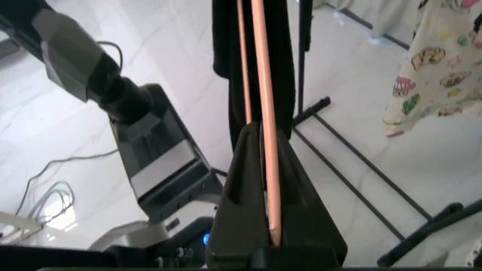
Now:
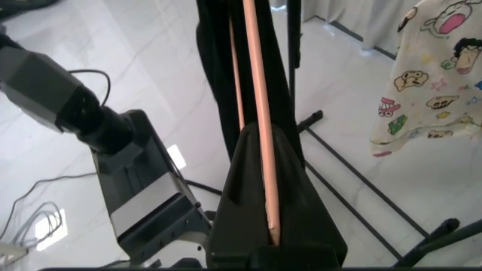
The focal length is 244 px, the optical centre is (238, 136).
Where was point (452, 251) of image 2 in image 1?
[454, 233]
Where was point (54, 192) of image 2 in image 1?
[66, 172]
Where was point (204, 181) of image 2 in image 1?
[212, 163]
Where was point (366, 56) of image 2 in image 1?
[375, 44]
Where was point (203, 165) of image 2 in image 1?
[211, 148]
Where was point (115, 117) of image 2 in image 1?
[135, 88]
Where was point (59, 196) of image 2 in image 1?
[71, 175]
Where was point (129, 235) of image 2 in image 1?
[148, 197]
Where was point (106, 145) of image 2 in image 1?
[125, 115]
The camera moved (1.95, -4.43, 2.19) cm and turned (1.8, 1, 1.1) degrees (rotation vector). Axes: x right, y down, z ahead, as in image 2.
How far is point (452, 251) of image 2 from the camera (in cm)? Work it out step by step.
Same point in image 1: (454, 233)
Lens distortion: too large to triangulate
Depth ≈ 89.5 cm
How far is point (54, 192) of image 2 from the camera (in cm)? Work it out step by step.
Same point in image 1: (66, 172)
Lens distortion: small
Corrected for the turn = (66, 172) rotated by (-1.8, -1, -1.1) degrees = (59, 184)
Disparity in y = 184 − 192 = -8 px, too small to triangulate
Depth ≈ 139.8 cm
